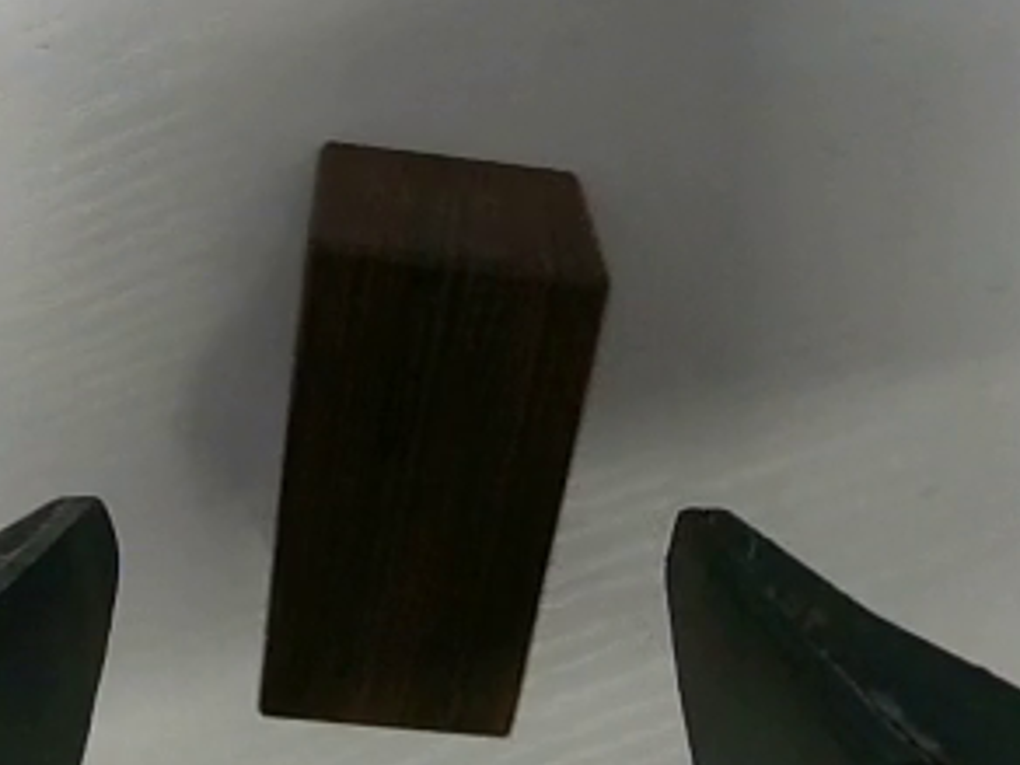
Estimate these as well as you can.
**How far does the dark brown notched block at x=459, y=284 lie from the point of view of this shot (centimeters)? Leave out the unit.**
12.7

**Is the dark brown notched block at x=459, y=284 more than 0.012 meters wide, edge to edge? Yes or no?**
yes

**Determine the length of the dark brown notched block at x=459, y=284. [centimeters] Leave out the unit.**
6.3

